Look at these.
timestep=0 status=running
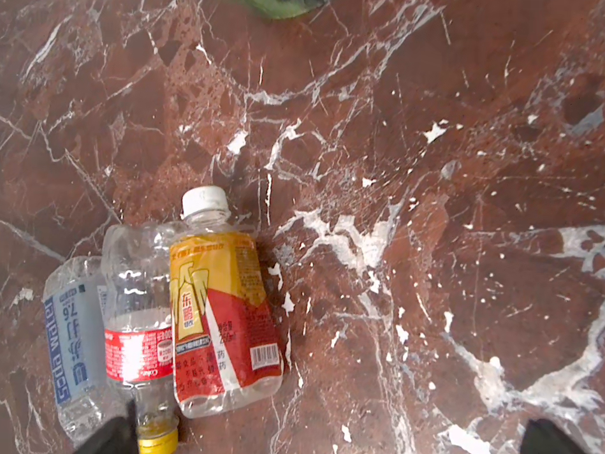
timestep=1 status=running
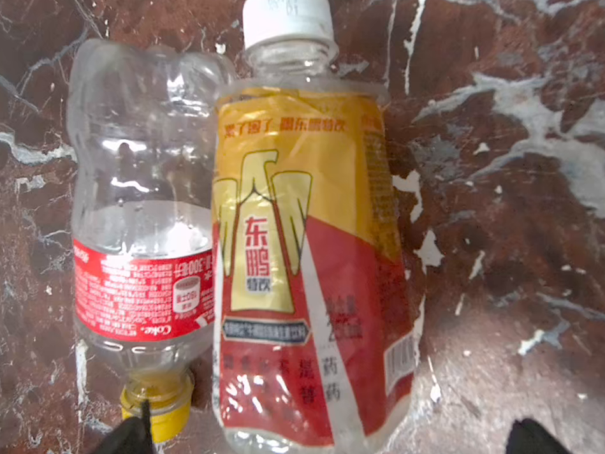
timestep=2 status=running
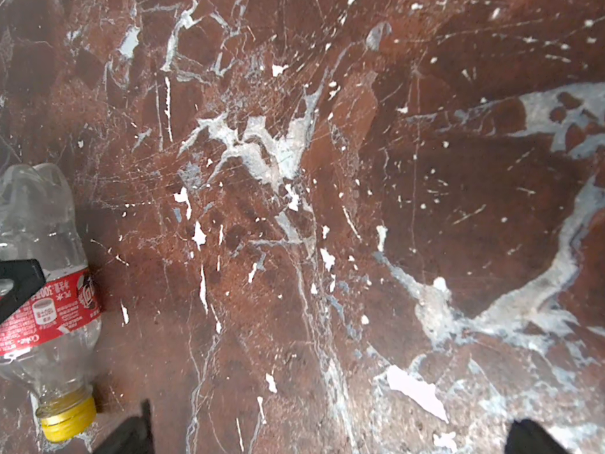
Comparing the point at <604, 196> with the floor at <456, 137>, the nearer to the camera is the point at <604, 196>.
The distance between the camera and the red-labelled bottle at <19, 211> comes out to 9.8 inches.
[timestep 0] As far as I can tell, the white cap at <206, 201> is 11.7 inches from the camera.
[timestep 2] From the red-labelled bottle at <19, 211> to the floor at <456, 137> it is 9.3 inches.
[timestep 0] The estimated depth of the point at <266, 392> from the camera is 10.7 inches.
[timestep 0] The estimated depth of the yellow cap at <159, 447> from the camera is 12.9 inches.
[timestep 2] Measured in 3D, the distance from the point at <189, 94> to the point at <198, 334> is 4.9 inches.
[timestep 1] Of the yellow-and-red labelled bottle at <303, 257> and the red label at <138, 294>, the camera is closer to the yellow-and-red labelled bottle.
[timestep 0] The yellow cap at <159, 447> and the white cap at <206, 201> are 6.7 inches apart.
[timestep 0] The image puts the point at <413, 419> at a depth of 9.6 inches.
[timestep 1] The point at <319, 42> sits 5.3 inches from the camera.
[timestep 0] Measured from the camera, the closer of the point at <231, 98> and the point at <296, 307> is the point at <296, 307>.
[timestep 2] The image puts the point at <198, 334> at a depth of 9.7 inches.
